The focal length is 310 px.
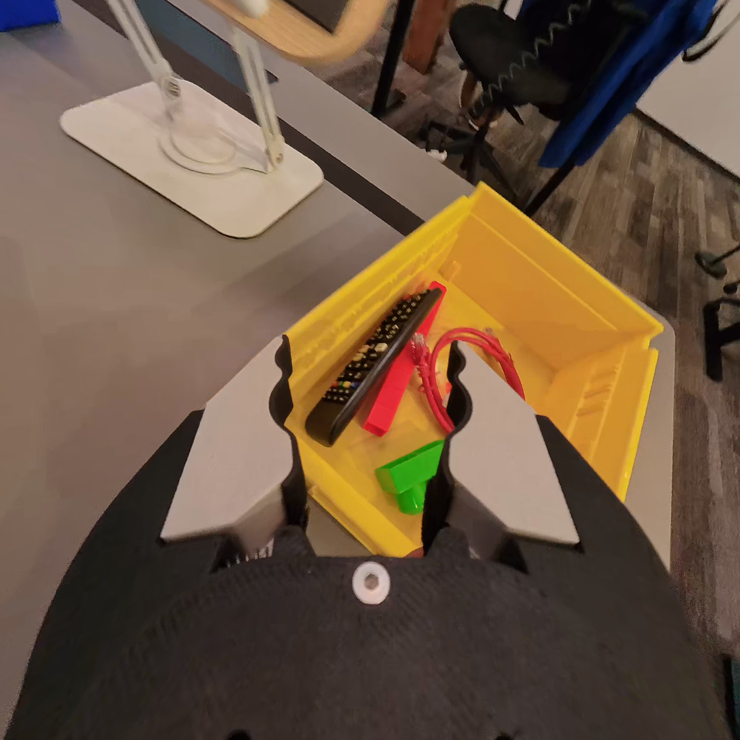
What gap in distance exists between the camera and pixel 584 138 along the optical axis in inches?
53.56

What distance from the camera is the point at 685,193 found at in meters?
2.634

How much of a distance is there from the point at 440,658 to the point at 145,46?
1.653 ft

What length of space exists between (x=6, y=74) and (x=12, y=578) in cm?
47.4

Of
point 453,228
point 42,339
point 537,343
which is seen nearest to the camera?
point 42,339

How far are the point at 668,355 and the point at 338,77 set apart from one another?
2260 mm

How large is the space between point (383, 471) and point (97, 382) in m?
0.220

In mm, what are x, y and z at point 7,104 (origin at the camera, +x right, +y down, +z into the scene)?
(-353, -259, 303)

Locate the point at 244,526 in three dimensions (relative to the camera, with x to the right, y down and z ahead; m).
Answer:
(-0.025, 0.031, 0.062)

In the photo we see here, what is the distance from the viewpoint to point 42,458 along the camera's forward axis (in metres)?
0.200

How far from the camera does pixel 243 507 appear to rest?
64 millimetres

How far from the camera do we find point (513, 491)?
0.224 feet

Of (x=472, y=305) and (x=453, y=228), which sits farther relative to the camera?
(x=472, y=305)

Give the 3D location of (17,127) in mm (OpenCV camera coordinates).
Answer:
(-335, -231, 295)

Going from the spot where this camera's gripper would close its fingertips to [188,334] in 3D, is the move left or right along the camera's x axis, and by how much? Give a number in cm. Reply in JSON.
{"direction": "left", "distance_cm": 15.3}

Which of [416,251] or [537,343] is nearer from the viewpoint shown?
[416,251]

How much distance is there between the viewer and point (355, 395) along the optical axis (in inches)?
9.06

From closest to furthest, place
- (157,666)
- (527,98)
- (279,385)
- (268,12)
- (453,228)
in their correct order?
(157,666), (279,385), (268,12), (453,228), (527,98)

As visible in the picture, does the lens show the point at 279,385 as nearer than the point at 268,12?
Yes

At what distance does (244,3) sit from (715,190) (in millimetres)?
4467

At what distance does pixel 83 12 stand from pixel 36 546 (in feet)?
2.006

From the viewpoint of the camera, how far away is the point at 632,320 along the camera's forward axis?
28.6cm

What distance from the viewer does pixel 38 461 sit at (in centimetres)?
19.9

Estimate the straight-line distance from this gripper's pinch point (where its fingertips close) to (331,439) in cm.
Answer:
9.8

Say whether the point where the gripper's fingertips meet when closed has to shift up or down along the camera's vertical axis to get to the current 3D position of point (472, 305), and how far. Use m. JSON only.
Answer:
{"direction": "up", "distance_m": 0.061}

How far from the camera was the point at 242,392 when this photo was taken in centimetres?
9.7

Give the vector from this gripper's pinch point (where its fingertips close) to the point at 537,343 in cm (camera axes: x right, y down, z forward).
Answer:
(19.1, -1.5, 20.3)
